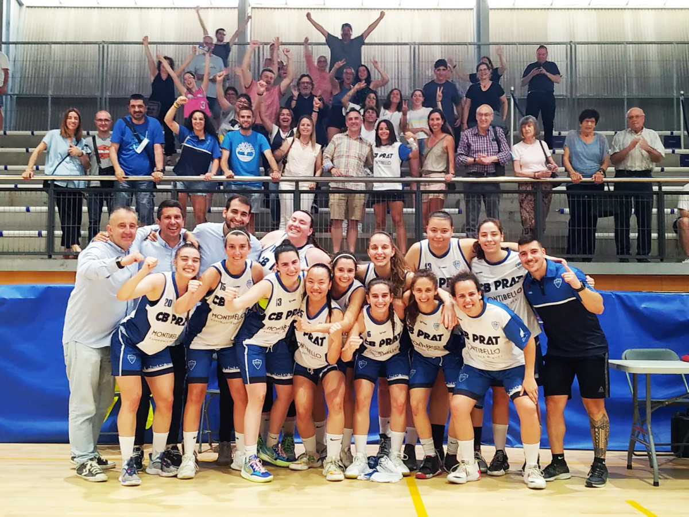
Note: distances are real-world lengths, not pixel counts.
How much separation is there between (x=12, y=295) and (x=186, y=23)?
32.7ft

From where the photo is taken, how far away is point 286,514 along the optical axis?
14.2 feet

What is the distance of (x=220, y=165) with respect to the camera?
8.06 m

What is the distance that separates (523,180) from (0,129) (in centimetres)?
976

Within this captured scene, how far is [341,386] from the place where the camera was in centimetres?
541

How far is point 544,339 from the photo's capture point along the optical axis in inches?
261

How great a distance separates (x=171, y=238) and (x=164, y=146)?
387 cm

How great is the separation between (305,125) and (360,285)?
316 cm

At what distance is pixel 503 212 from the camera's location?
27.5 feet

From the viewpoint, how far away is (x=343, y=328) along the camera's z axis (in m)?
5.28

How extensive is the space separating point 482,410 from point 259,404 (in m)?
1.80

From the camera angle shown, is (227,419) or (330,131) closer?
(227,419)

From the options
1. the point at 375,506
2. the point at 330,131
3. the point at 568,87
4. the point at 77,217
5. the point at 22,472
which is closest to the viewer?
the point at 375,506

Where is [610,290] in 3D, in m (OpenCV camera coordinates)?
(2.77, 0.34, 7.04)

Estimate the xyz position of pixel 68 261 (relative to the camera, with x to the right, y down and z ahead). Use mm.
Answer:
(-3183, 36, 7797)

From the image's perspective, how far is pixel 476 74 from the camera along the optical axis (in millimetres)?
10203

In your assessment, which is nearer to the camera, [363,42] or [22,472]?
[22,472]

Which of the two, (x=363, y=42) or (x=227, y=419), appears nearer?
(x=227, y=419)

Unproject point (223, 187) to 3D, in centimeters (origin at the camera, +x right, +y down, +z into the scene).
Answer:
(-146, -86, 818)

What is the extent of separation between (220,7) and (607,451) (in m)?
12.3

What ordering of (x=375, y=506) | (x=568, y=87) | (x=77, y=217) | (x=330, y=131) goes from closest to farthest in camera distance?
(x=375, y=506) < (x=77, y=217) < (x=330, y=131) < (x=568, y=87)

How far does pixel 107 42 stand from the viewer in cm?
1280

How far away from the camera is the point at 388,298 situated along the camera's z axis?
5273mm
